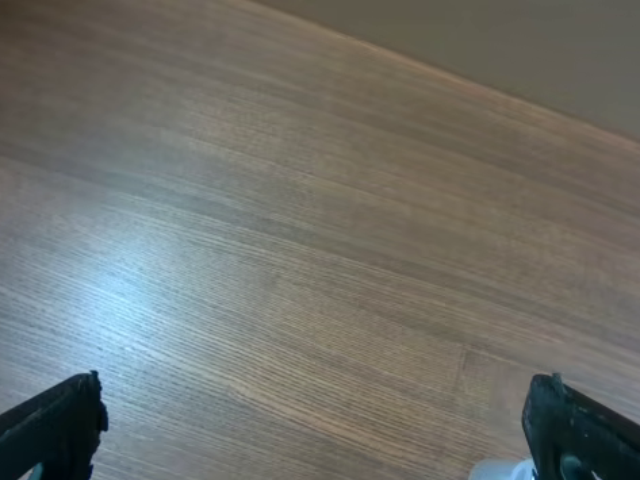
Tell me if pixel (73, 115) is beyond 68 centimetres from the camera.
Answer:
no
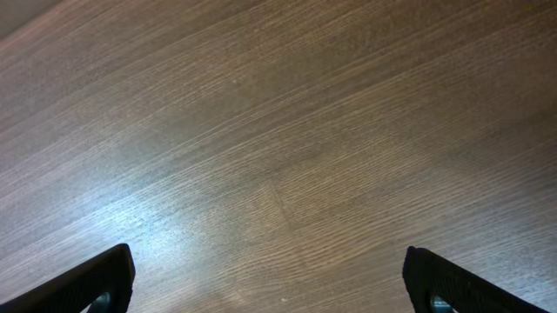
Tell me if pixel (194, 76) is beyond 59 centimetres from the camera.
Answer:
no
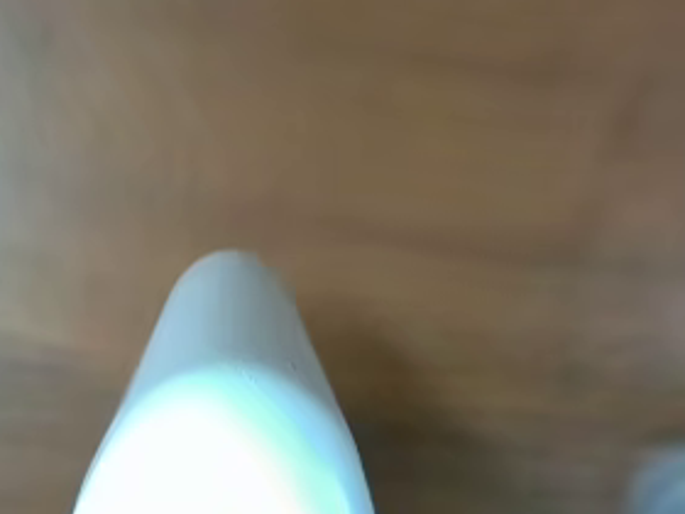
Tell me if pixel (103, 160) is beyond 13 centimetres from the camera.
Answer:
yes
